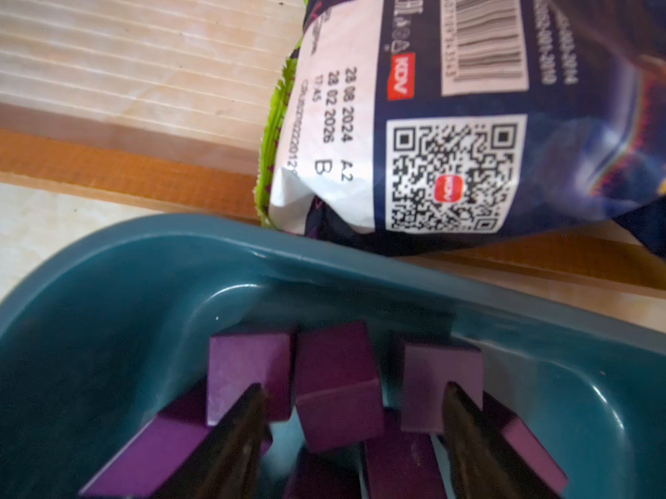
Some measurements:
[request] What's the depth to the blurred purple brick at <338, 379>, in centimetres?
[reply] Approx. 9.0 centimetres.
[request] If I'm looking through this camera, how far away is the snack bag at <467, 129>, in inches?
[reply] Approx. 2.7 inches.
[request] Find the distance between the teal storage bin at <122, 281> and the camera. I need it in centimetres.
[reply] Approx. 8.0 centimetres.
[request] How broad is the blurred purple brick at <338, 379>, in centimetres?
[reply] Approx. 2.8 centimetres.
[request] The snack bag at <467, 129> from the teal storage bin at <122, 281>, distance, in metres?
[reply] Approx. 0.102 metres.
